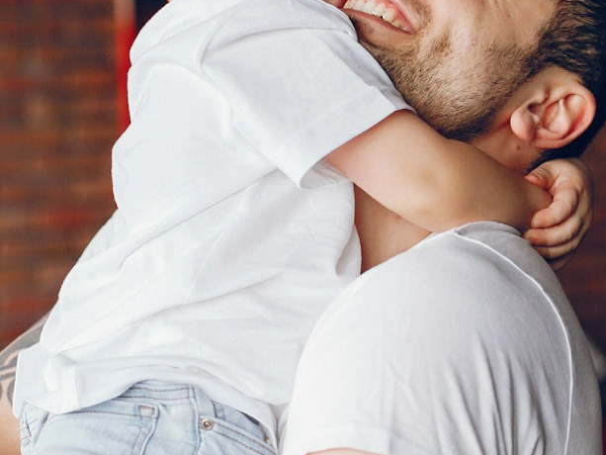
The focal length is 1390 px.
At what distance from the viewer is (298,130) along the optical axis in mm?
1176

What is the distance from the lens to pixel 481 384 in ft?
3.21

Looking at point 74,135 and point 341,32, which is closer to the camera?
point 341,32

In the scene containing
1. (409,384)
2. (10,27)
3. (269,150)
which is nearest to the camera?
(409,384)

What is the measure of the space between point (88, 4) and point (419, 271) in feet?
9.04

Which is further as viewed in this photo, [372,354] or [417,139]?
[417,139]

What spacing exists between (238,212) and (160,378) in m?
0.16

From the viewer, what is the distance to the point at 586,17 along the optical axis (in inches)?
52.4

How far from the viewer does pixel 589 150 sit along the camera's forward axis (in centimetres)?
445

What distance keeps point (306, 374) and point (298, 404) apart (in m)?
0.03

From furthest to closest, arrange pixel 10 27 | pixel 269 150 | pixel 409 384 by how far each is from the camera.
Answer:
pixel 10 27
pixel 269 150
pixel 409 384

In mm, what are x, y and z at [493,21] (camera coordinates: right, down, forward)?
(176, -191, 1274)

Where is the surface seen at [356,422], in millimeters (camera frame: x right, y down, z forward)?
(37, 133, 948)

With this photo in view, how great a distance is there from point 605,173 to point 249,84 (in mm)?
3390

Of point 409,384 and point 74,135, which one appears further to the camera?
point 74,135

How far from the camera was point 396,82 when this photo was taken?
4.16ft

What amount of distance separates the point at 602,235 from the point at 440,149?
3.30m

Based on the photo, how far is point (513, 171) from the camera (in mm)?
1374

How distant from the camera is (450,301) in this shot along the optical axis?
1010 millimetres

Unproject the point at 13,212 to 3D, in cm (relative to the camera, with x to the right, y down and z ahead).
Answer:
(-72, -4, 361)

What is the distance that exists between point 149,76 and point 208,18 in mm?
79

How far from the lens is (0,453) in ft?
4.71

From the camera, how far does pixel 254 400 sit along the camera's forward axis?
122 centimetres
